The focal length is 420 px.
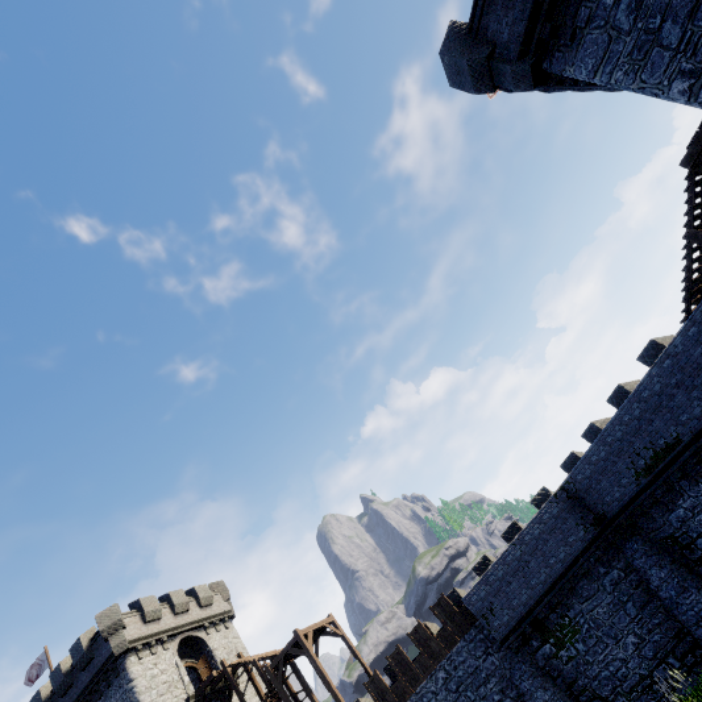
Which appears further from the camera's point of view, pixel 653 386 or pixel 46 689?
pixel 46 689

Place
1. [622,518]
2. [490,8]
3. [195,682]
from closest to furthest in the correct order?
[490,8] → [622,518] → [195,682]

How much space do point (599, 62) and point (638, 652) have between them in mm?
23364

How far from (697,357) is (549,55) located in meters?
11.2

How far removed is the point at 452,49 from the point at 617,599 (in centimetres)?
2398

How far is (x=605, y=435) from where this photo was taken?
714 inches

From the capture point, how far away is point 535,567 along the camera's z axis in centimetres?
2046

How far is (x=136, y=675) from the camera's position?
89.4 ft

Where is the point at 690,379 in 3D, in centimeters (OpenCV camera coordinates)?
(1251, 111, 1482)

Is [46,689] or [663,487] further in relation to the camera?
[46,689]

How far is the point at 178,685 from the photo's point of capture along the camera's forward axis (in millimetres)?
28243

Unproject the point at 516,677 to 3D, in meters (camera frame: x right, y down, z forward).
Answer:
(8.19, 16.07, 19.38)

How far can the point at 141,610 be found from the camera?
30.6 metres

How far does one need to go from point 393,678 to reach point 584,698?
12201 millimetres

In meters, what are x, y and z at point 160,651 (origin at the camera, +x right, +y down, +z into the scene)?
(-13.53, 21.55, 29.58)

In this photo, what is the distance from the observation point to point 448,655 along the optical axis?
21.6 meters

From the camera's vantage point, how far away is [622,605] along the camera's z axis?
1865 centimetres

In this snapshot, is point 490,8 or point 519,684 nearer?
point 490,8

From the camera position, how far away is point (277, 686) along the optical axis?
24.4m

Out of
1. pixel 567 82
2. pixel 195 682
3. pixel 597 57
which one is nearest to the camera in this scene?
pixel 597 57

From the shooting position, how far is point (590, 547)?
1968 centimetres

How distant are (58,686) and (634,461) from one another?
127ft

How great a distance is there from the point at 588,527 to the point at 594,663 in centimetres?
611
